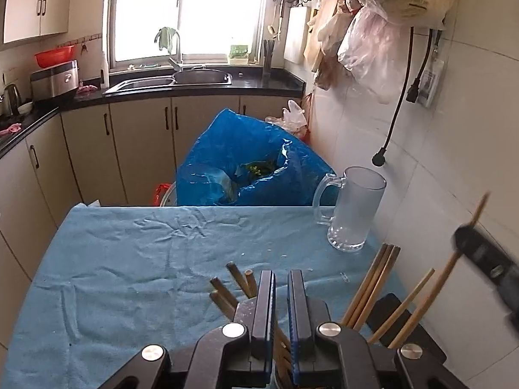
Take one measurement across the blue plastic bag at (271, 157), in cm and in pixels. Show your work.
Real span ≈ 40.7 cm
Endpoints: (186, 157), (321, 158)
Apparent span = √((321 − 186)² + (158 − 157)²) = 135 px
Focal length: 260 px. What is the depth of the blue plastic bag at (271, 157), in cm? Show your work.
Depth = focal length × real span ÷ apparent span = 260 × 40.7 ÷ 135 = 78.4 cm
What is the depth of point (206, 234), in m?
0.494
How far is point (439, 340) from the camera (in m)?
0.462
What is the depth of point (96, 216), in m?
0.480
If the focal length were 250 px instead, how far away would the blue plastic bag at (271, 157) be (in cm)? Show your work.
Depth = focal length × real span ÷ apparent span = 250 × 40.7 ÷ 135 = 75.4 cm
